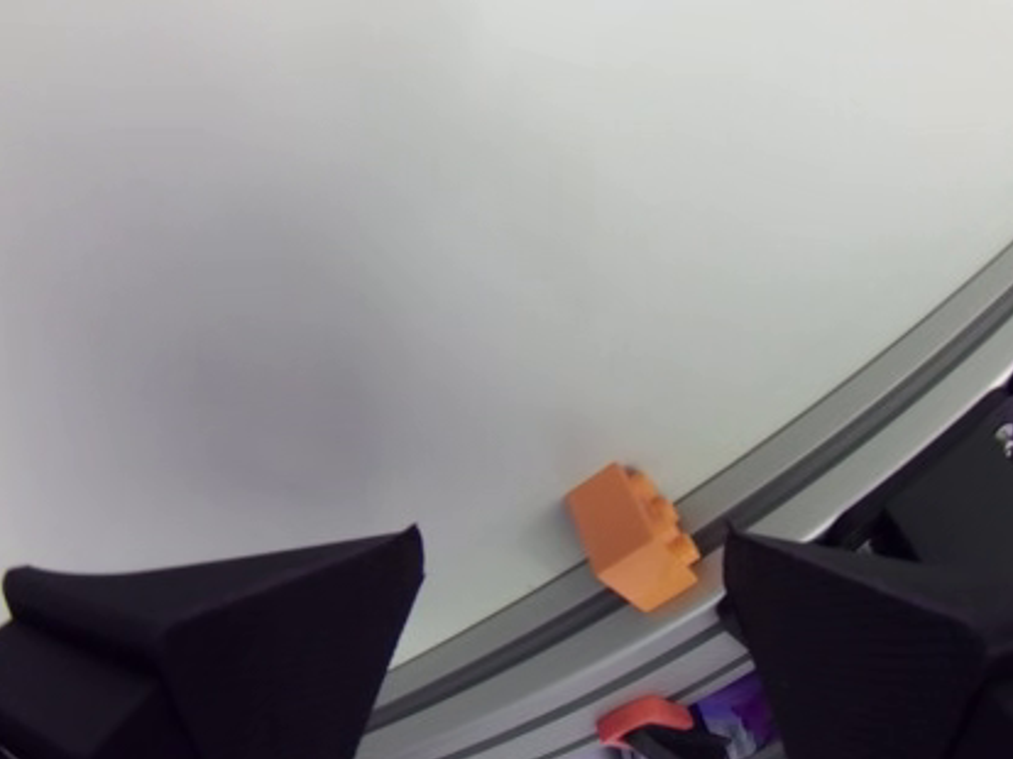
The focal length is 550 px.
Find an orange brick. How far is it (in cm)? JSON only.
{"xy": [632, 532], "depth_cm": 14.4}
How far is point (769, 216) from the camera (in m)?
0.128
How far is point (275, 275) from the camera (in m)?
0.104
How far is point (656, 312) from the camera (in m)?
0.136
